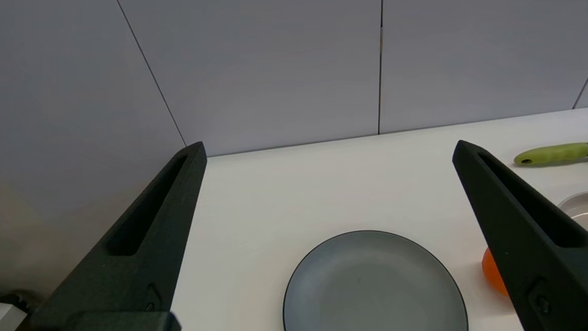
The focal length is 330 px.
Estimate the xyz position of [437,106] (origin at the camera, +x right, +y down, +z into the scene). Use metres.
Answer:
(0.286, -0.117, 0.641)

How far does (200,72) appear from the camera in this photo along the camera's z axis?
58.2 centimetres

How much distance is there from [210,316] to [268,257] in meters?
0.11

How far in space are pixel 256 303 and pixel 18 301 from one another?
111.0 centimetres

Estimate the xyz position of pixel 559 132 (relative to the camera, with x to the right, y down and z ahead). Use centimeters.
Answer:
(51.7, -6.5, 61.0)

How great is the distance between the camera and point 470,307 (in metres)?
0.41

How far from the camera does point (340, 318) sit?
0.42 meters

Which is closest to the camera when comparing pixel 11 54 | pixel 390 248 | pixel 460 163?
pixel 460 163

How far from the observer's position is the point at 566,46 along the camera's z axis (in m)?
0.56

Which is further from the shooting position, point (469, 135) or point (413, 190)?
point (469, 135)

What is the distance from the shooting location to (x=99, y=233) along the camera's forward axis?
898 millimetres

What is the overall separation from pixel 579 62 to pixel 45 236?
128.3 centimetres

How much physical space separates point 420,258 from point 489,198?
387 mm

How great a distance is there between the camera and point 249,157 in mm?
697

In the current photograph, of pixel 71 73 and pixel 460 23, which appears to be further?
pixel 71 73

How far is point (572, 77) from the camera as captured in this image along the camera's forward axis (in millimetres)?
600

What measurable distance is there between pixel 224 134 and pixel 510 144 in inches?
21.97

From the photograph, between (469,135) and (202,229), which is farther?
(469,135)

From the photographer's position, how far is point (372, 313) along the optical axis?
0.42 metres

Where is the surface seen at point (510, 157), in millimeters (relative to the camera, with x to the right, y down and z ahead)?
(396, -14, 581)

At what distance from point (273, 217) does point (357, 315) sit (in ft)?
0.71

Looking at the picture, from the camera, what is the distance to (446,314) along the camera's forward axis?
39.1cm

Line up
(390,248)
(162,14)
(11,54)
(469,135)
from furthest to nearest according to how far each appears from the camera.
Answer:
1. (469,135)
2. (11,54)
3. (162,14)
4. (390,248)
